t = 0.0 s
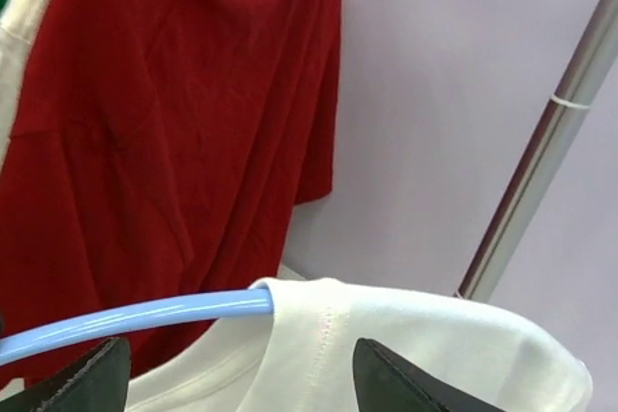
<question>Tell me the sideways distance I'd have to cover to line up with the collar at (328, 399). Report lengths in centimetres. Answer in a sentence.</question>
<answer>The horizontal offset in the image from the tool tip to the collar at (328, 399) is 3.2 cm right.</answer>
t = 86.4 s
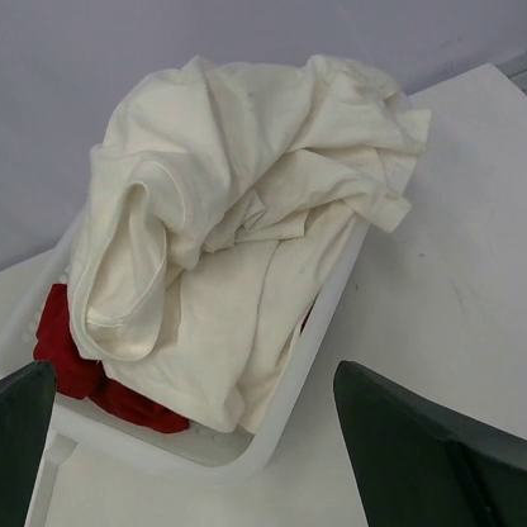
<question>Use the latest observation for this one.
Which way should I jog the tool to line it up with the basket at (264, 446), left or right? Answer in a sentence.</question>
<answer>To reach the basket at (264, 446), the hand has to go right.</answer>
